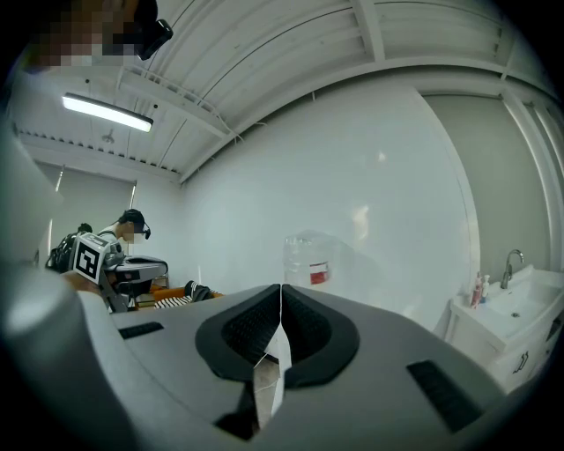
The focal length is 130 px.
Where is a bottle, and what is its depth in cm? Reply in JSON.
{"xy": [308, 256], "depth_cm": 62.1}
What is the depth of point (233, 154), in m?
1.61
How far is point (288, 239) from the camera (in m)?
0.69
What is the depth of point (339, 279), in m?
0.79
